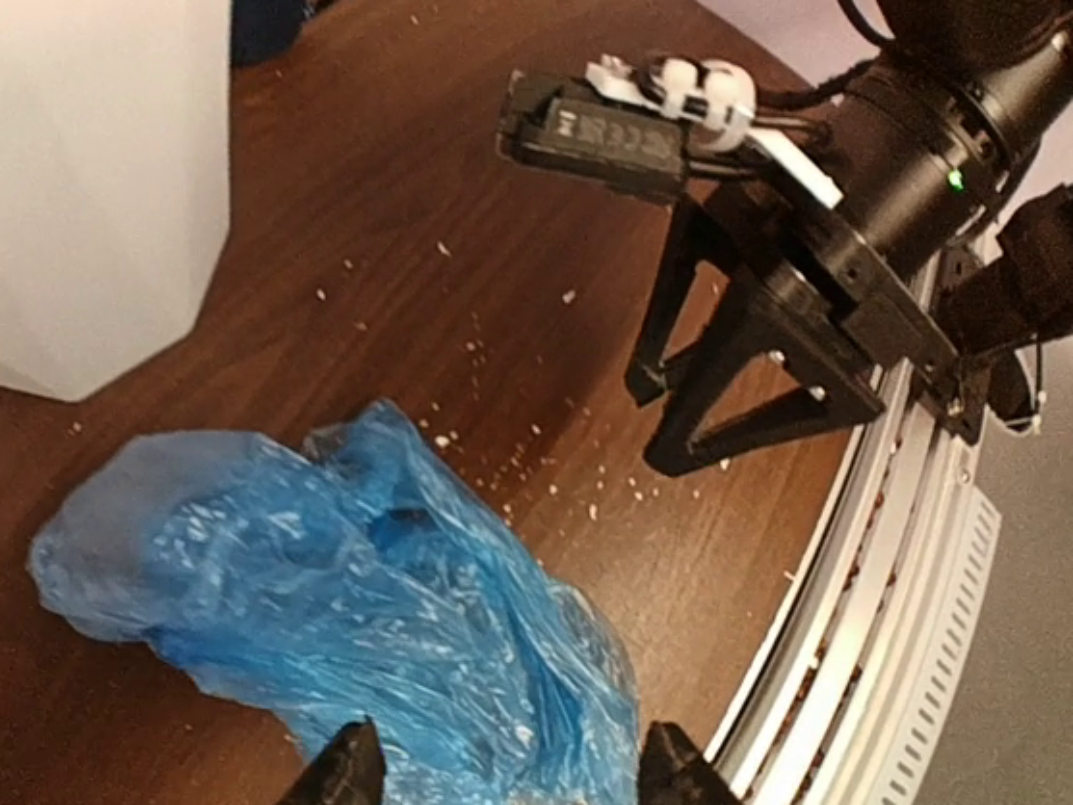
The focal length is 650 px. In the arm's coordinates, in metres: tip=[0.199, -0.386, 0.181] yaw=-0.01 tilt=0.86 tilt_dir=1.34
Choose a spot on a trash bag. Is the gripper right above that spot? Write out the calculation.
Trash bag: at (305, 636)
Where the gripper would land: (429, 718)
Error right in the picture ≈ -0.038 m
Error up in the picture ≈ 0.023 m
Picture right, in the arm's axes = (cos(yaw), sin(yaw)) = (cos(-0.01), sin(-0.01)) = (1.000, -0.010)
Picture up, in the arm's axes = (-sin(yaw), cos(yaw)) = (0.010, 1.000)
Move = error right · picture right + error up · picture up = -0.038 · (1.000, -0.010) + 0.023 · (0.010, 1.000) = (-0.038, 0.023) m
Goal = tip + move = (0.199, -0.386) + (-0.038, 0.023) = (0.161, -0.363) m
Length of the move = √((-0.038)² + 0.023²) = 0.044 m
Lined up (within 0.02 m)? 0.044 ≥ 0.02, so no
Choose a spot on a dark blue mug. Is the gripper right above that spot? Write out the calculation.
Dark blue mug: at (270, 6)
Where the gripper would land: (429, 718)
Error right in the picture ≈ -0.112 m
Error up in the picture ≈ 0.343 m
Picture right, in the arm's axes = (cos(yaw), sin(yaw)) = (cos(-0.01), sin(-0.01)) = (1.000, -0.010)
Picture up, in the arm's axes = (-sin(yaw), cos(yaw)) = (0.010, 1.000)
Move = error right · picture right + error up · picture up = -0.112 · (1.000, -0.010) + 0.343 · (0.010, 1.000) = (-0.109, 0.344) m
Goal = tip + move = (0.199, -0.386) + (-0.109, 0.344) = (0.090, -0.042) m
Length of the move = √((-0.109)² + 0.344²) = 0.361 m
Lined up (within 0.02 m)? 0.361 ≥ 0.02, so no
